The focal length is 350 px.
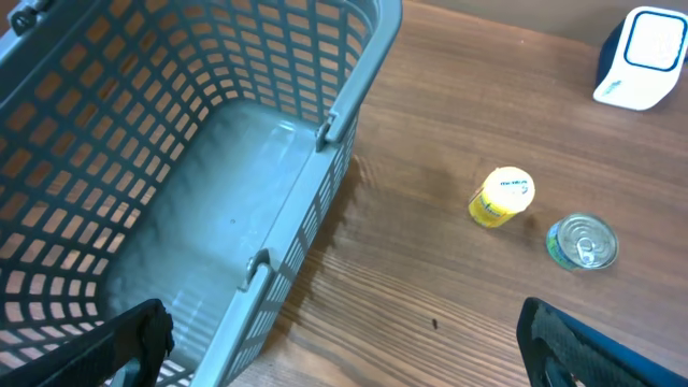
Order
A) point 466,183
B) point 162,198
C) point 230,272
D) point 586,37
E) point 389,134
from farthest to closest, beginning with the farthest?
point 586,37 > point 389,134 > point 466,183 > point 162,198 > point 230,272

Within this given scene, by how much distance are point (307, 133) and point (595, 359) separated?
0.483 m

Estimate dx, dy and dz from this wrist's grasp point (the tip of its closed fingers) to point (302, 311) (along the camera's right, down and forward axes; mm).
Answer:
(-55, 121, 366)

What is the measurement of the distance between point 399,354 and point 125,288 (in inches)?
14.29

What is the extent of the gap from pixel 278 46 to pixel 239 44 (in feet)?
0.204

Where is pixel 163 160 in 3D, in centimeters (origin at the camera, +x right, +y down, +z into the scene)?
(-24.7, -4.6, 47.3)

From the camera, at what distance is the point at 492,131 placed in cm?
54.9

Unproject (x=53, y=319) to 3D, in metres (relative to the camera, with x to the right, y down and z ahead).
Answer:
(-0.307, 0.132, 0.363)

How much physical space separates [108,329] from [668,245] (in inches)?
25.09

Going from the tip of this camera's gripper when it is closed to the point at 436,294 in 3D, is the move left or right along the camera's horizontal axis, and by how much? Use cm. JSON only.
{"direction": "right", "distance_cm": 12.4}

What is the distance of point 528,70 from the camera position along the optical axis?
0.589m

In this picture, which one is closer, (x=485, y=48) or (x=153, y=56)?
(x=153, y=56)

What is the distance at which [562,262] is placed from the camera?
45.9 cm

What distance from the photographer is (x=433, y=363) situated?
43.3cm

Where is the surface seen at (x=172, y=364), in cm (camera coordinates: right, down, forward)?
(-20.5, 20.3, 41.0)

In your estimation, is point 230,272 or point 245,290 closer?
point 245,290

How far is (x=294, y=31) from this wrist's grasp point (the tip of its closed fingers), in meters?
0.355

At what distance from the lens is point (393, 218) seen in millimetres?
503

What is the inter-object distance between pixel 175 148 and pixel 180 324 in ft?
0.773

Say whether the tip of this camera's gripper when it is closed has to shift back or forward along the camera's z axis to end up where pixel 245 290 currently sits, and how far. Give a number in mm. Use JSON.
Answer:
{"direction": "forward", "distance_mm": 105}

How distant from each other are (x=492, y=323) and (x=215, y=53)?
1.655 ft

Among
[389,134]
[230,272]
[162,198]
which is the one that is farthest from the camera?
[389,134]

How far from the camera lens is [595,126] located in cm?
54.5

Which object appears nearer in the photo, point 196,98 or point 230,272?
point 230,272

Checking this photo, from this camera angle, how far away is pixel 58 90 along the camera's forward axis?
0.324 meters

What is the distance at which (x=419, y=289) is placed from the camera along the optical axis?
46.6 centimetres

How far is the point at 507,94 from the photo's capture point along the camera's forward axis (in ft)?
1.880
